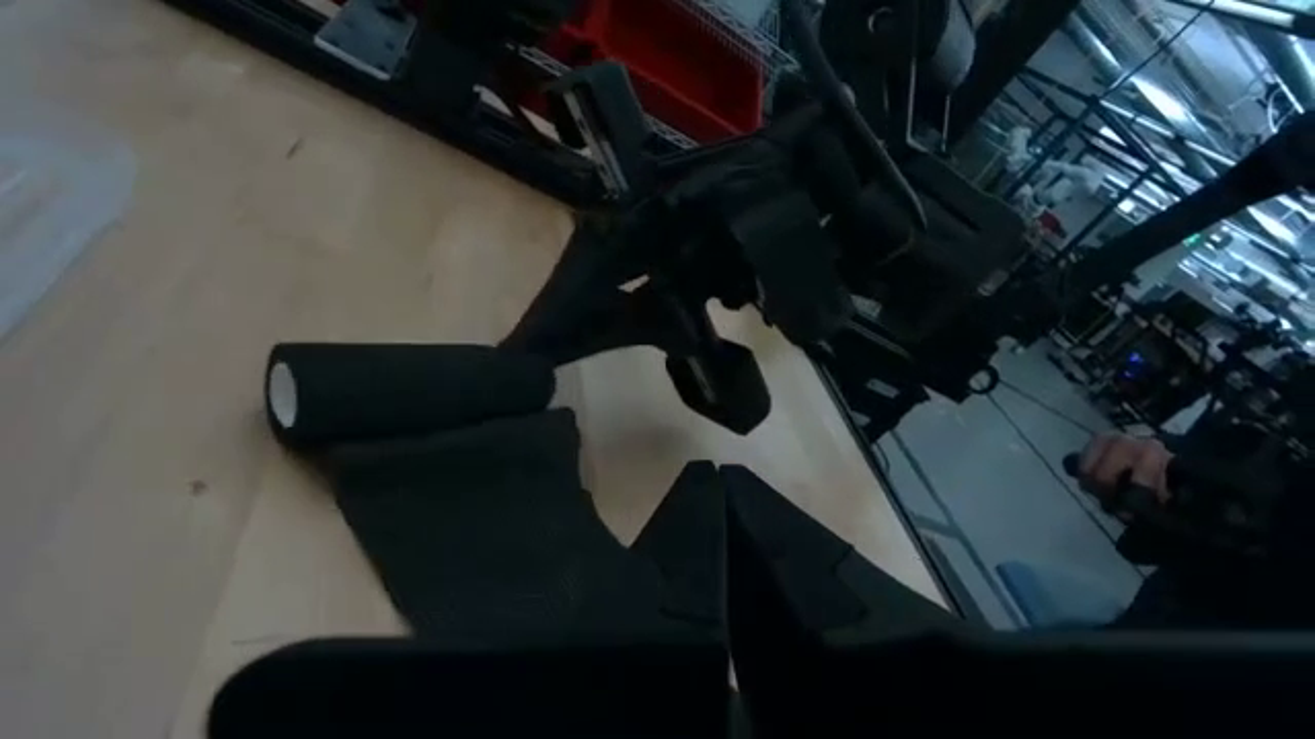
What's the grasp width for the compact black roll at x=350, y=391? In cm, please. 3.4 cm
The compact black roll at x=350, y=391 — how long is it? In cm, please. 10.8 cm
